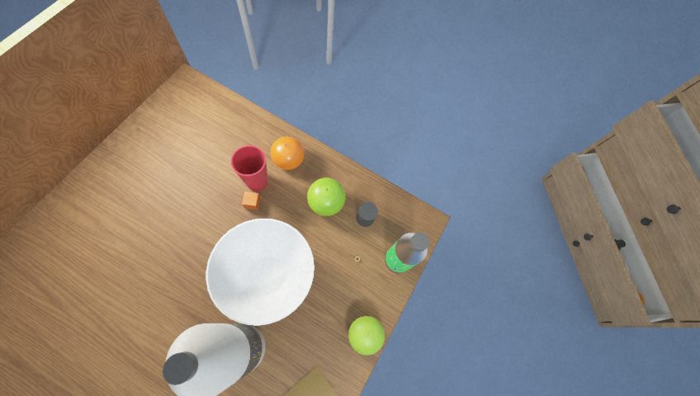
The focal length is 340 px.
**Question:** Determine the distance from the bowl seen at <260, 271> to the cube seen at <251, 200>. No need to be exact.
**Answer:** 148 mm

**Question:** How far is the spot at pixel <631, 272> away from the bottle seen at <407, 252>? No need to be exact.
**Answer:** 1276 mm

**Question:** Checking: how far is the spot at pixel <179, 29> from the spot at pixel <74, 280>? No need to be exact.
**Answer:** 1599 mm

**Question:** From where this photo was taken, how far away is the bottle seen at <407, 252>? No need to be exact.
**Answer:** 585 mm

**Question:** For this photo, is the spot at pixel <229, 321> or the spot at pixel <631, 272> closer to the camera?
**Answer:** the spot at pixel <229, 321>

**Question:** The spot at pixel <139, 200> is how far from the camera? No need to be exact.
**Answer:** 720 mm

